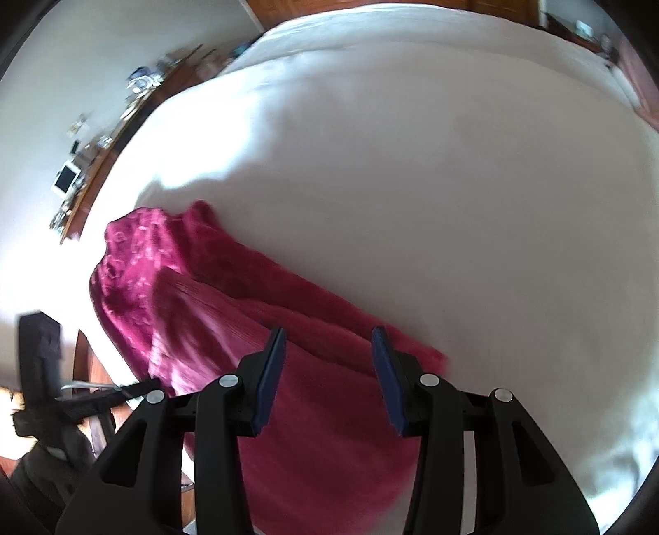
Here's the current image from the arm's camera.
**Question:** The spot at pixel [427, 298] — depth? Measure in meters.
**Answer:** Approximately 0.181 meters.

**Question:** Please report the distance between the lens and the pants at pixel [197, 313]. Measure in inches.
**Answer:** The depth is 7.0 inches.

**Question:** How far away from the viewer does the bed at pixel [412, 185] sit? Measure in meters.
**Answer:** About 0.202 meters from the camera.

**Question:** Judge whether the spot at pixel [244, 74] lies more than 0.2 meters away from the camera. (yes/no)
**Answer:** Yes.

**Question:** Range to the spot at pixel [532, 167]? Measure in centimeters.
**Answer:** That's 16.0 centimeters.

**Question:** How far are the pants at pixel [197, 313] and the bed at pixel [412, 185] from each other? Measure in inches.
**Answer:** About 8.1 inches, straight-line.

